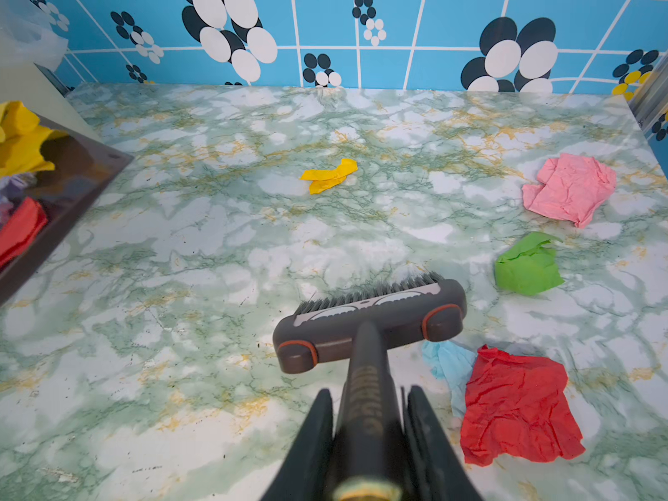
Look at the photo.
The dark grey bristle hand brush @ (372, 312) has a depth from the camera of 17 centimeters.
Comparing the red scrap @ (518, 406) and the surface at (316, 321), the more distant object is the red scrap @ (518, 406).
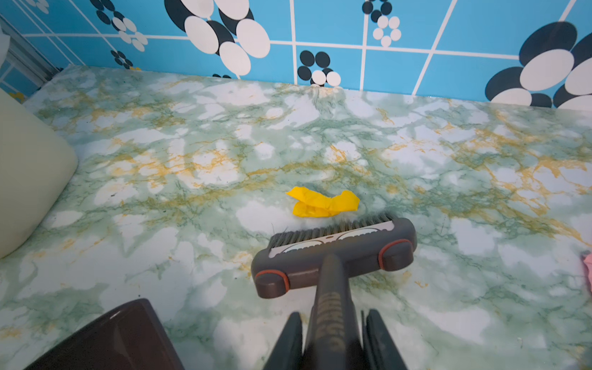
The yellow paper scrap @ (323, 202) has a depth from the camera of 30 centimeters.
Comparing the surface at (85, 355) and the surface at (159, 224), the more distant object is the surface at (159, 224).
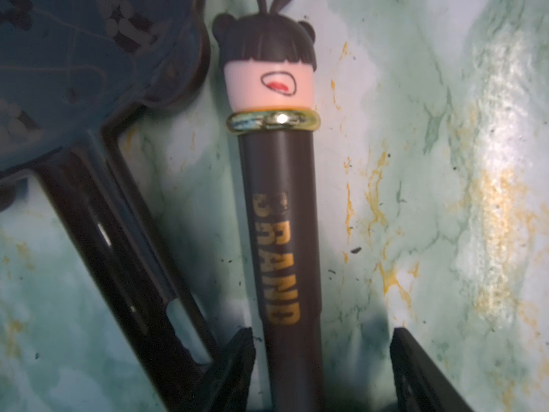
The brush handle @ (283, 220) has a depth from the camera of 8 centimeters.
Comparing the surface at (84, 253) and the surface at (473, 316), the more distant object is the surface at (84, 253).
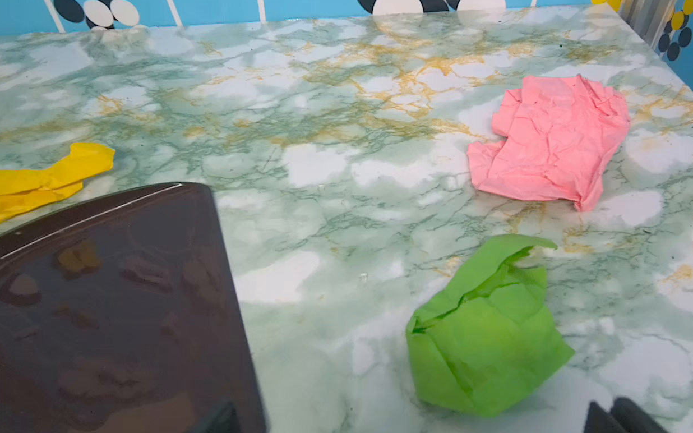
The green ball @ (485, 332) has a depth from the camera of 16 centimeters.
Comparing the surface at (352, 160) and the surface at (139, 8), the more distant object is the surface at (139, 8).
